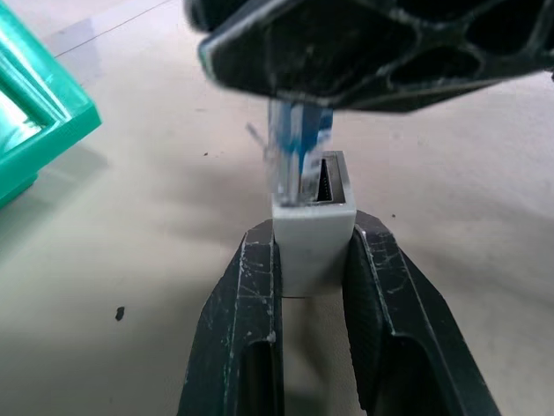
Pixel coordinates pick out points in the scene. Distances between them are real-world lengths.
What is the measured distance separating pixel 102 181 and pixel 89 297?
0.154 ft

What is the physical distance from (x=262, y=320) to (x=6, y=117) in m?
0.10

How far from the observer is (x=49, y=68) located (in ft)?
0.33

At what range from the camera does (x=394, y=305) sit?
6.2 cm

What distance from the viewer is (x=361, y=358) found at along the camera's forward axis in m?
0.07

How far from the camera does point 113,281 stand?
0.10 m

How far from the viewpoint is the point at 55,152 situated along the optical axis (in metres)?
0.11

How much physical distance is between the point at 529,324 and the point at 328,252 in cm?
5.7

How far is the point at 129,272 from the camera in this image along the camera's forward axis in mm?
103

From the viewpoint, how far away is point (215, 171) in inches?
5.12

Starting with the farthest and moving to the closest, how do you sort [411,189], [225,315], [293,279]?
[411,189]
[293,279]
[225,315]

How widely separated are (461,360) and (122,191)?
4.43 inches

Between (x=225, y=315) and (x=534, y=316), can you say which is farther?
(x=534, y=316)

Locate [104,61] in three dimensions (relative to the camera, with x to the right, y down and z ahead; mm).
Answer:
(-93, -79, 185)

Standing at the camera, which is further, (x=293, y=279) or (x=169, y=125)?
(x=169, y=125)

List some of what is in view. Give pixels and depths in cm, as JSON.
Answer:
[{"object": "coupler", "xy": [312, 226], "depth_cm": 7.6}]

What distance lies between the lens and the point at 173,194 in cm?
12.2

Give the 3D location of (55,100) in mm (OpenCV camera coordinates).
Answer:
(-65, -32, 101)
